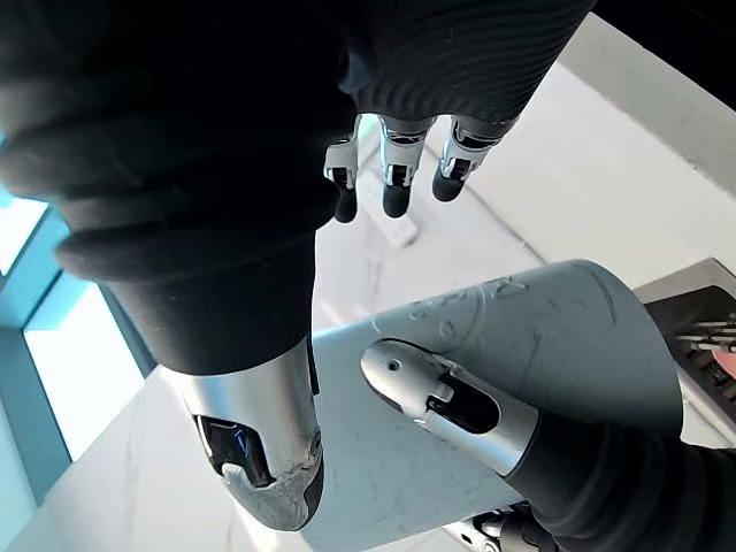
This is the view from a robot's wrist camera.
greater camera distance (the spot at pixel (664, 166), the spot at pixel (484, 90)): spot at pixel (664, 166)
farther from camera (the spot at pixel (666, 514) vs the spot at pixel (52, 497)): spot at pixel (52, 497)
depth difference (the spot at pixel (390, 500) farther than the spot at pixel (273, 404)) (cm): 7
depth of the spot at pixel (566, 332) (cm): 16
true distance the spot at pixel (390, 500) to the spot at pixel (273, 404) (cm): 10
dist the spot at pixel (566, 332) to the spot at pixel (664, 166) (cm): 17
